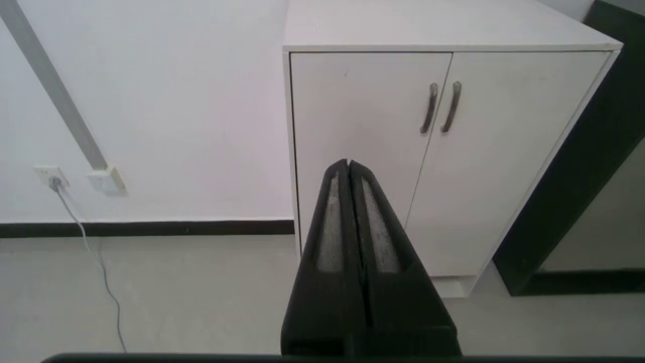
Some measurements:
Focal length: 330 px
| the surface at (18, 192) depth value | 1.10 m |
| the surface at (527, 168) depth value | 0.70 m |
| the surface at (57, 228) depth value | 1.22 m |
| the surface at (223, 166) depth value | 1.04 m |
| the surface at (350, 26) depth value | 0.54 m |
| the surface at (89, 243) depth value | 1.23 m |
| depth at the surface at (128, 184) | 1.08 m |
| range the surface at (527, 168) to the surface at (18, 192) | 1.50 m |
